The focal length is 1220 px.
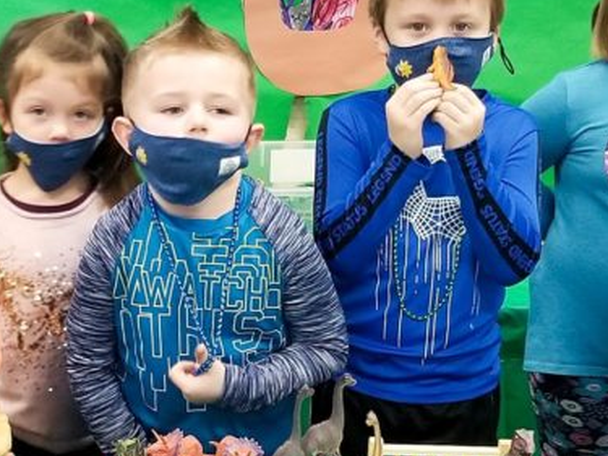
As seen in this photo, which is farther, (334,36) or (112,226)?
(334,36)

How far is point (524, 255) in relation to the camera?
2.17 meters

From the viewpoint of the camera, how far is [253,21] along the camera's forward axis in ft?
11.3

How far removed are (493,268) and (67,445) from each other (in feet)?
2.93

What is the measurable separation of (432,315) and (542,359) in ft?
1.54

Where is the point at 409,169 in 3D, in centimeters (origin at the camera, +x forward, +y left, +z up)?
(213, -18, 10)

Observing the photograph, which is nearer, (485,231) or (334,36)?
(485,231)

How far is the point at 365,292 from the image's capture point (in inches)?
89.8

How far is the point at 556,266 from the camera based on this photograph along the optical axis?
263cm

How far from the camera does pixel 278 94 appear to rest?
3.53m

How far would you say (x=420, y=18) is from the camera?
213 centimetres

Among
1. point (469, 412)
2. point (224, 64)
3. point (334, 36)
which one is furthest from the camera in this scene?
point (334, 36)

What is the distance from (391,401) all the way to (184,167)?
650mm

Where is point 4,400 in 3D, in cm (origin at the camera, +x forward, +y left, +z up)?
(235, 58, -33)

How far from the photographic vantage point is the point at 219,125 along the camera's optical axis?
1.96 meters

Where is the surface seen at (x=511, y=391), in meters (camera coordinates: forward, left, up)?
(3.43, -0.57, -0.45)

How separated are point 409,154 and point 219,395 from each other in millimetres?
518

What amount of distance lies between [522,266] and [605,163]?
1.46 ft

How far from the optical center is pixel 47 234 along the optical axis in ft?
7.66

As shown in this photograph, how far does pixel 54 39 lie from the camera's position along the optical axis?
2320mm

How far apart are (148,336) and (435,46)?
70 centimetres

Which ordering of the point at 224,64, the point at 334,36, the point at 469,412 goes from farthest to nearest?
the point at 334,36 > the point at 469,412 > the point at 224,64

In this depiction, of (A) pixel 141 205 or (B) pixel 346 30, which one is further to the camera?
(B) pixel 346 30
